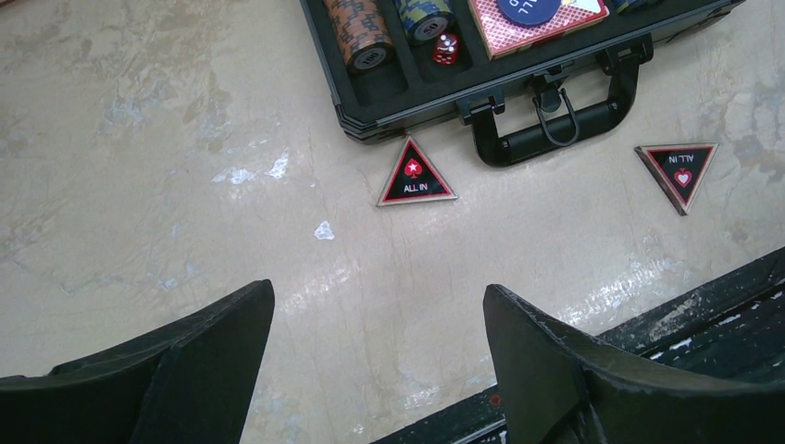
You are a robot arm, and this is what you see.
distance from fingertips to the red die located at [445, 51] = 22.9 centimeters.
sideways move to the case located at [416, 92] = 2.1 centimeters right.
gripper advance to level with the case located at [416, 92] = 19.4 centimeters.
